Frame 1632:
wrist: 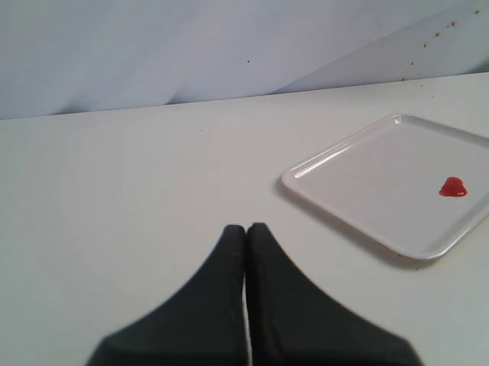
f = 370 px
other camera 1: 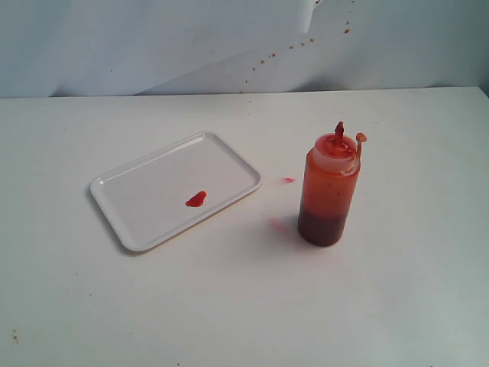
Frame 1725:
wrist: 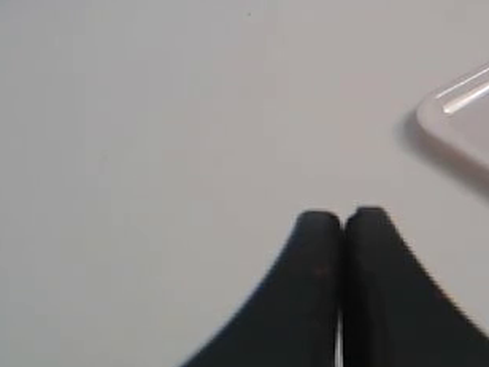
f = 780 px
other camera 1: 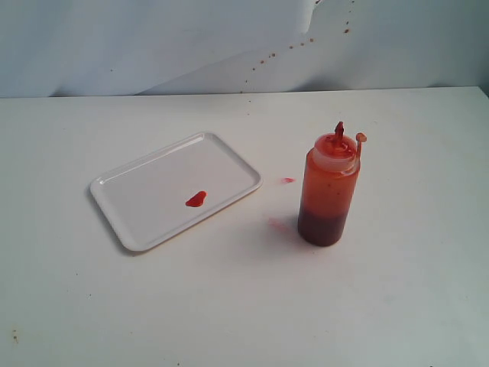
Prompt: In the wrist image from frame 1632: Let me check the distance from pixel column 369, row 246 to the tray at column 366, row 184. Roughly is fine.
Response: Approximately 0.10 meters.

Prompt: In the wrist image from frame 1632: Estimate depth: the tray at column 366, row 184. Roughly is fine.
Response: It's 0.43 meters away.

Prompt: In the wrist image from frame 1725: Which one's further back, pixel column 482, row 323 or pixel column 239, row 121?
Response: The more distant is pixel column 239, row 121.

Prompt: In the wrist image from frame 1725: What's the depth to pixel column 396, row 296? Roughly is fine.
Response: Estimated at 0.09 meters.

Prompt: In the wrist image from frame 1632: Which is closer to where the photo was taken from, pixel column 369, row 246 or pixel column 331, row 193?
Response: Looks like pixel column 369, row 246.

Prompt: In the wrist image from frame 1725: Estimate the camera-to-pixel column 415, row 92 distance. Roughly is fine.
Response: 0.46 meters from the camera.

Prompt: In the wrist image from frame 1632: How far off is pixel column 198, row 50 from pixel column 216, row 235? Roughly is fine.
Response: Around 0.37 meters, point to point.

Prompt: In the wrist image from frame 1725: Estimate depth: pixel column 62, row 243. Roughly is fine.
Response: 0.41 meters from the camera.

